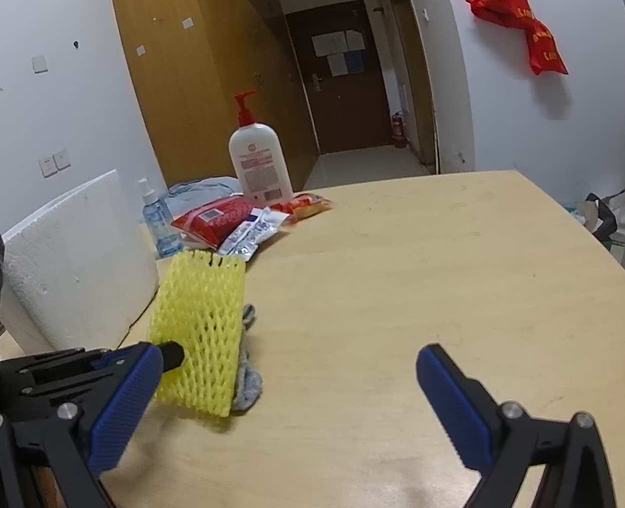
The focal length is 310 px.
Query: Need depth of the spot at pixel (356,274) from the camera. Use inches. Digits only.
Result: 12
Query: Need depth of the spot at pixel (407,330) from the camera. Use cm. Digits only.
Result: 23
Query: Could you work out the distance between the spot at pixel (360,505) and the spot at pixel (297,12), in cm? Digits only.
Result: 442
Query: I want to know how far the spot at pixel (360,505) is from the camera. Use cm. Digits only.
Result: 12
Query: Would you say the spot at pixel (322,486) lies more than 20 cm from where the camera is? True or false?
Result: False.
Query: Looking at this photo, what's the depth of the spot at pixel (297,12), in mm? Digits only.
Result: 3076
